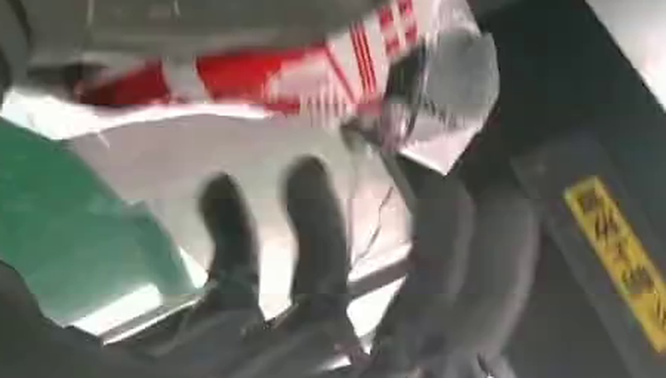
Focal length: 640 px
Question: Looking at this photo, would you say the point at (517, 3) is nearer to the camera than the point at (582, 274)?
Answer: No.

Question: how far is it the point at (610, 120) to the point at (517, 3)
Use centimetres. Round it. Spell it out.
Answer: Nine centimetres.

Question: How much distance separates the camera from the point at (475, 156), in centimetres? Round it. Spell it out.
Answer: Thirty-four centimetres.

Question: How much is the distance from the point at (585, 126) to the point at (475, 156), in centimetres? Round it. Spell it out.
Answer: Six centimetres.

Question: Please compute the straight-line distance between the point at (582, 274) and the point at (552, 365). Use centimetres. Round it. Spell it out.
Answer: Five centimetres.

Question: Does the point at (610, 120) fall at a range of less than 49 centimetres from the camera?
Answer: Yes.

